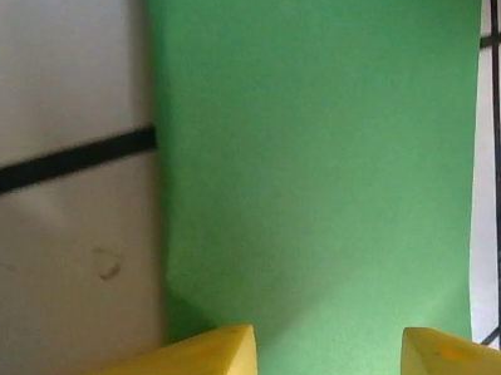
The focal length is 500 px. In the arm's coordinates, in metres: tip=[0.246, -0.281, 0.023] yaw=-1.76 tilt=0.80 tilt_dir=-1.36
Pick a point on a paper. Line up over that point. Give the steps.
Paper: pixel (309, 117)
Where the gripper would land: (276, 322)
Gap right in the picture ≈ 0.009 m
Gap up in the picture ≈ 0.042 m
Picture right, in the arm's axes = (cos(yaw), sin(yaw)) = (cos(-1.76), sin(-1.76)) = (-0.188, -0.982)
Picture up, in the arm's axes = (-sin(yaw), cos(yaw)) = (0.982, -0.188)
Move = gap right * picture right + gap up * picture up = 0.009 * (-0.188, -0.982) + 0.042 * (0.982, -0.188) = (0.040, -0.017) m
Target = tip + move = (0.246, -0.281) + (0.040, -0.017) = (0.286, -0.298) m
Length of the move = sqrt(0.040^2 + (-0.017)^2) = 0.043 m
Lined up already (within 0.02 m)? 0.043 >= 0.02, so no
